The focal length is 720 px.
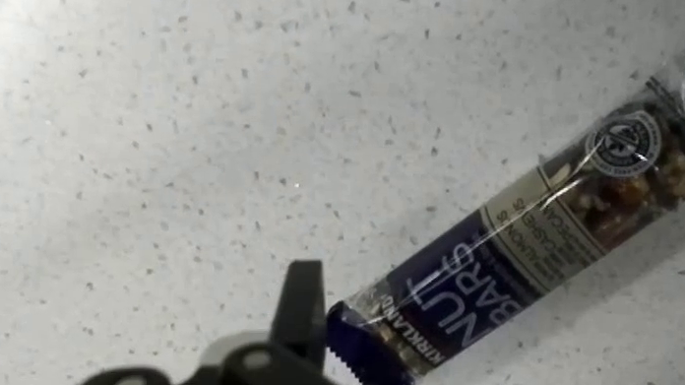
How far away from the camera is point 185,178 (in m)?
0.246

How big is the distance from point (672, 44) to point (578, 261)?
6.8 cm

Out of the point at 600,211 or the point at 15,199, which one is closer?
the point at 600,211

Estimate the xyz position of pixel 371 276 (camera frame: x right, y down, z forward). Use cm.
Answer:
(1.0, 2.9, 24.8)

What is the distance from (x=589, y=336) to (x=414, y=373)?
0.061 metres

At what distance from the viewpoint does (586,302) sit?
236mm

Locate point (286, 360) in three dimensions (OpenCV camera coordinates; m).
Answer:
(-0.009, 0.026, 0.113)

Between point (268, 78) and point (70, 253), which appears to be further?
point (70, 253)

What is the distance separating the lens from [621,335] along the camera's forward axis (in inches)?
9.39

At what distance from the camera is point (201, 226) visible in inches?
9.93

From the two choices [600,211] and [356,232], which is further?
[356,232]

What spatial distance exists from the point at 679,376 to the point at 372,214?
0.393 feet

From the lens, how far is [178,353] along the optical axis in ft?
0.906

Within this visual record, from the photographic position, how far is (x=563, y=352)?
0.803 ft

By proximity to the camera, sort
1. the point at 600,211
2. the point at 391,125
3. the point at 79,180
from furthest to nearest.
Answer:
the point at 79,180 > the point at 391,125 > the point at 600,211

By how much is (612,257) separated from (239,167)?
0.412 ft

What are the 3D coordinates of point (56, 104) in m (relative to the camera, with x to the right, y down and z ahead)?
(-0.094, -0.029, 0.244)

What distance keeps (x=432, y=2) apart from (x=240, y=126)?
0.240 ft

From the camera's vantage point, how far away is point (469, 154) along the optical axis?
0.224 m

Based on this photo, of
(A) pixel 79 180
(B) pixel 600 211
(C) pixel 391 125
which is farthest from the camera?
(A) pixel 79 180

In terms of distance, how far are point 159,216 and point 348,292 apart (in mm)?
71

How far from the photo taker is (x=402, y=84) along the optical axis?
0.719 ft

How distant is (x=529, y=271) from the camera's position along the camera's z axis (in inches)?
8.41
